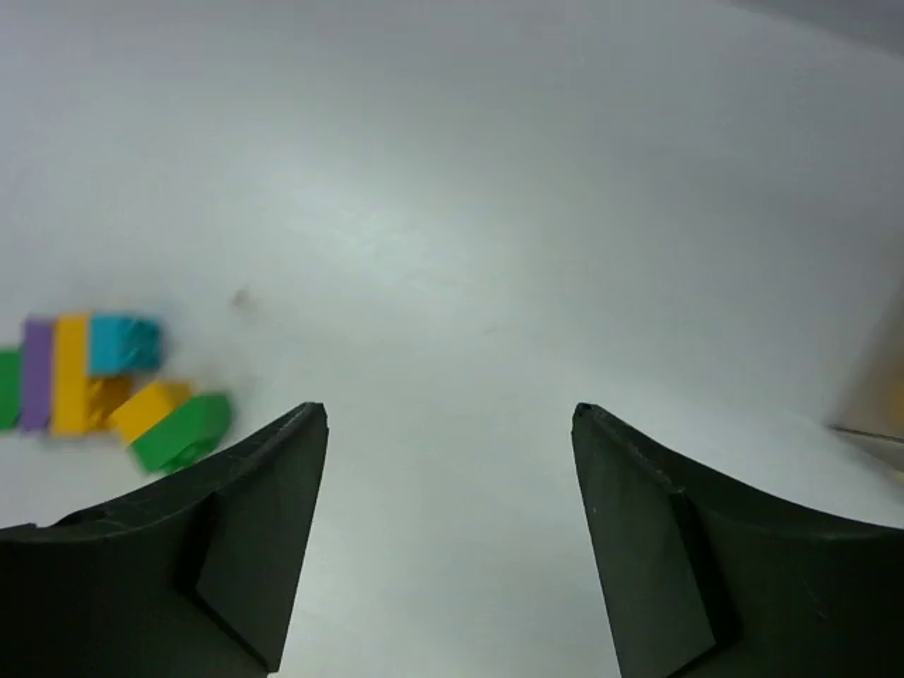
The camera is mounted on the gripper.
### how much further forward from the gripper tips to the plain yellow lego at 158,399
Approximately 7.9 cm

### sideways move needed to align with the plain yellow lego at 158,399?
Left by 14.9 cm

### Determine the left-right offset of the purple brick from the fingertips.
Left by 22.0 cm

